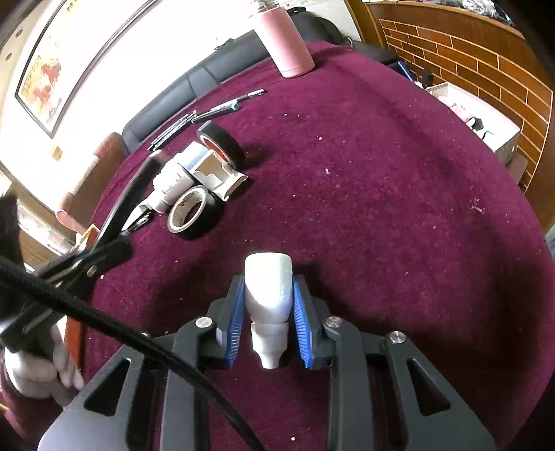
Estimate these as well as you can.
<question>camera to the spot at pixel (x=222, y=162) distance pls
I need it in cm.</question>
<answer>approx. 20.7 centimetres</answer>
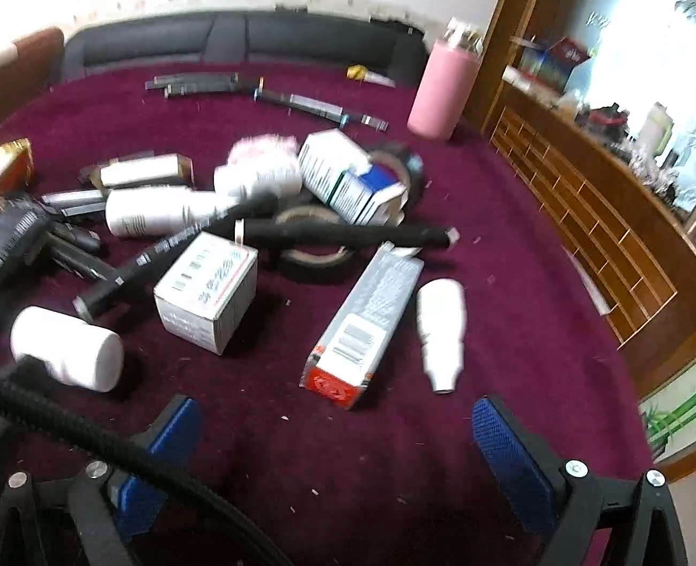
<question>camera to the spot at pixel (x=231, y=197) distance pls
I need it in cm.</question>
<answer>approx. 21.6 centimetres</answer>
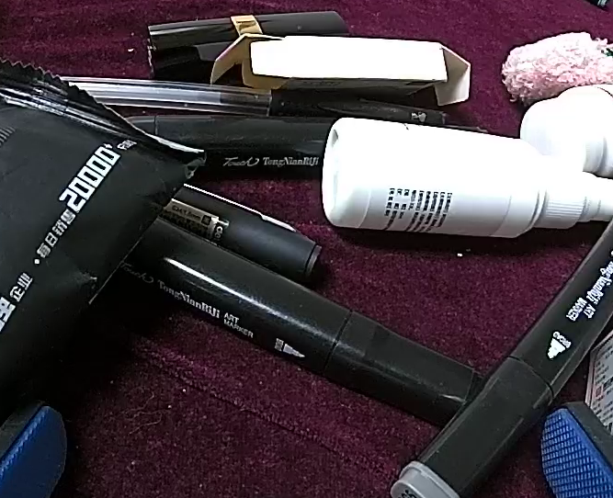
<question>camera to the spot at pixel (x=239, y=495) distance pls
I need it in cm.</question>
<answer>approx. 10.8 centimetres</answer>
